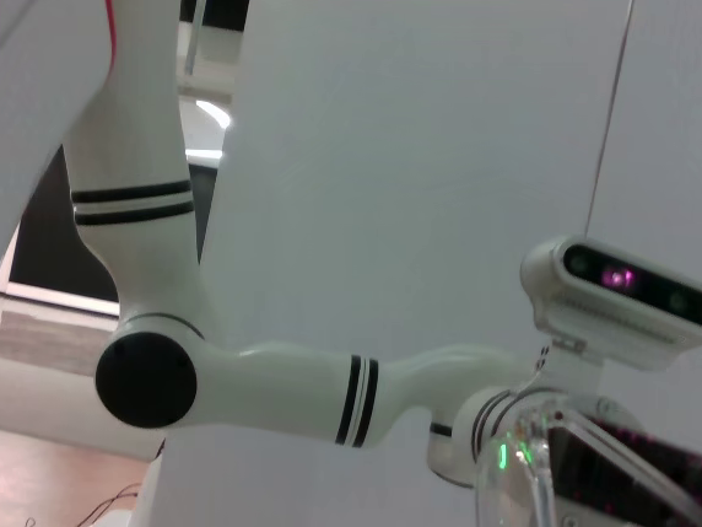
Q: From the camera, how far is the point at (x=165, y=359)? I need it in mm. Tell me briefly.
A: Close to 426 mm.
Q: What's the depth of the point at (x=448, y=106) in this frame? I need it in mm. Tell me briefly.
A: Its depth is about 700 mm.
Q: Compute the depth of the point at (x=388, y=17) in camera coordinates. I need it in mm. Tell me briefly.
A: Close to 709 mm.
